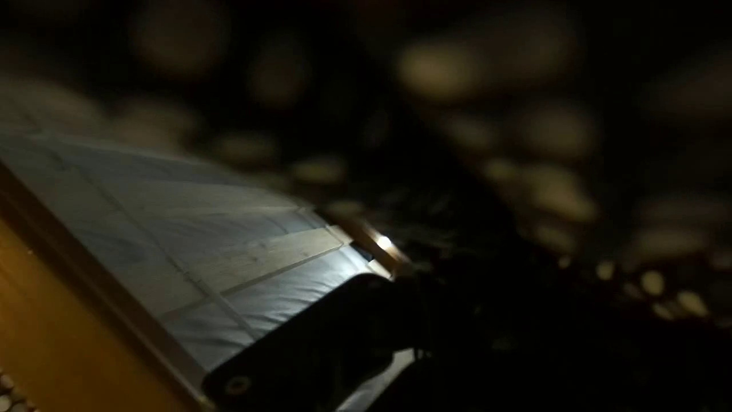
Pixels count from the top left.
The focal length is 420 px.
How far off is pixel (x=342, y=372) from whoever took this picture (cm)? No need to be exact.
11 cm
Find out if pixel (x=96, y=152) is farther than 30 cm from the camera
Reply YES or NO.
YES
How far into the scene is pixel (x=336, y=392), counting from the camera (cm)? No need to be exact.
10 cm
Nearer to camera: pixel (x=86, y=149), or pixel (x=213, y=361)?
pixel (x=213, y=361)
So how far away from us is pixel (x=95, y=332) in this picture (cm)? No need to be exact.
30 cm
Pixel (x=418, y=280): more than 20 cm from the lens or not? Reply YES or NO.
NO
